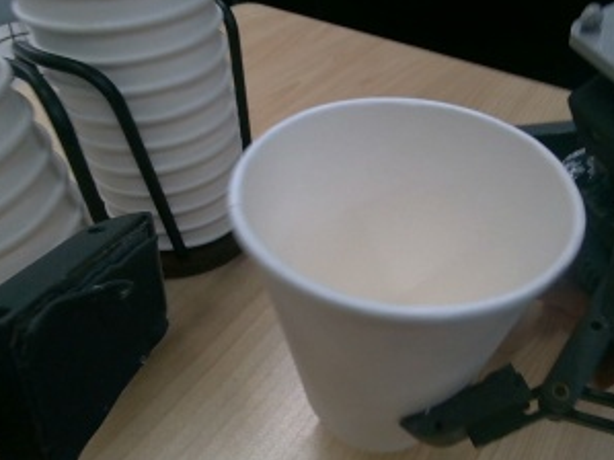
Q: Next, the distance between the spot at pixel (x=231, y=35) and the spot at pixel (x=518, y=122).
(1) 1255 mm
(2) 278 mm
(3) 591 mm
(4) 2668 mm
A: (2) 278 mm
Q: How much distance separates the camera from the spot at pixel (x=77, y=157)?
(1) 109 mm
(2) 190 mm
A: (2) 190 mm
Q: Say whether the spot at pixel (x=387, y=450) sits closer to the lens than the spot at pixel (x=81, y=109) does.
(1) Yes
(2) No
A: (1) Yes
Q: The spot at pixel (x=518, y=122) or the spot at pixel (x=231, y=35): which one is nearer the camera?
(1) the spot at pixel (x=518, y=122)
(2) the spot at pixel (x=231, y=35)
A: (2) the spot at pixel (x=231, y=35)
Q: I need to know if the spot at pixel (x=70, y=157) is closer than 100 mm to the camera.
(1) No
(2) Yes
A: (1) No
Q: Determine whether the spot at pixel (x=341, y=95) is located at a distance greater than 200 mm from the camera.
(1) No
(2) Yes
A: (2) Yes
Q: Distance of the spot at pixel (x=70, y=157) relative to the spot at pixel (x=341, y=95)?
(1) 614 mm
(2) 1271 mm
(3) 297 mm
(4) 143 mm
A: (3) 297 mm
